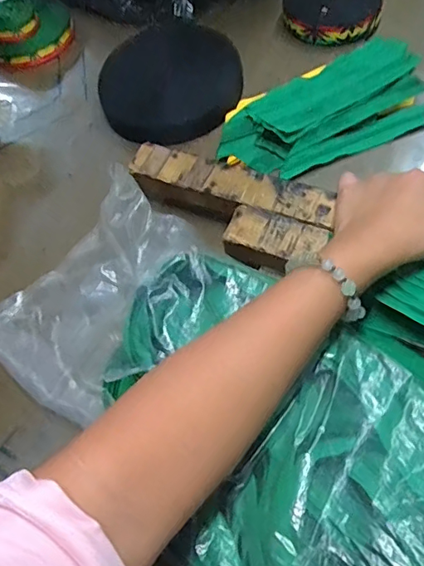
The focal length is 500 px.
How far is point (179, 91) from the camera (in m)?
0.51
